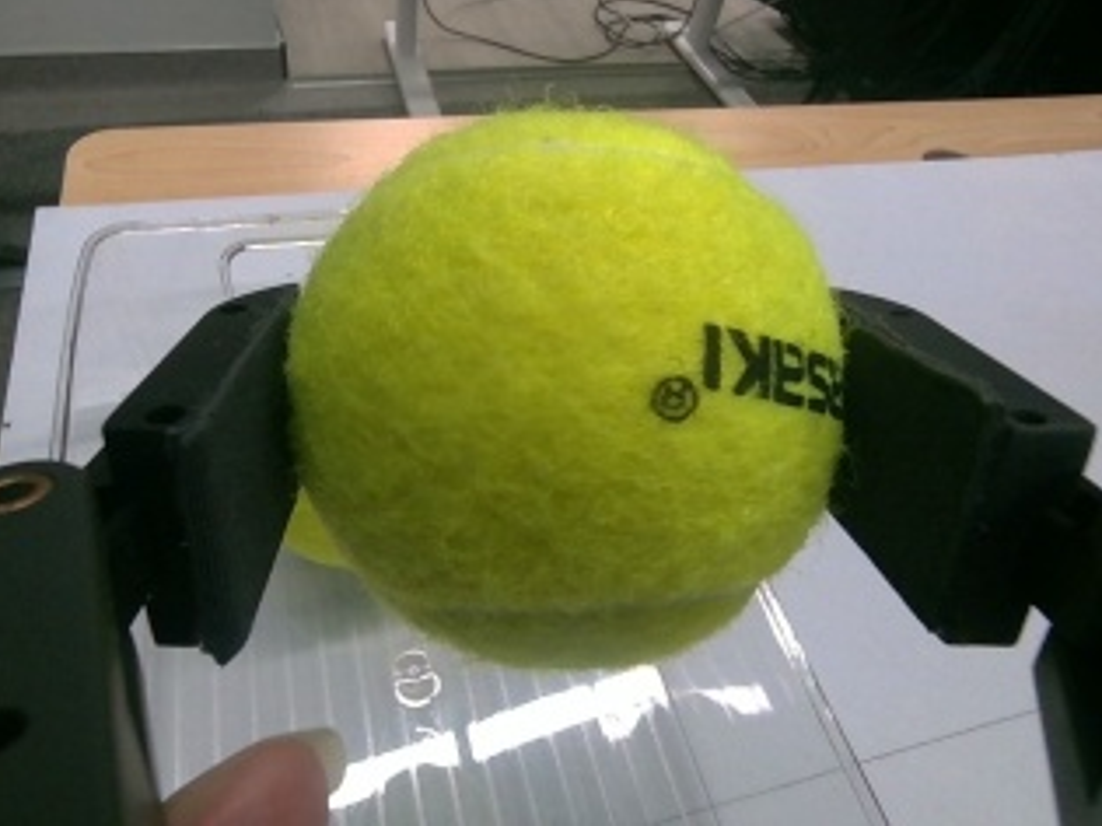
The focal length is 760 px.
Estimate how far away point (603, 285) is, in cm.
7.7
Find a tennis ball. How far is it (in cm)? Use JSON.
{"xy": [564, 362], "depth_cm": 7.7}
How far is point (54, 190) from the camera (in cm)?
137.8
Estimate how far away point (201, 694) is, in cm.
21.5
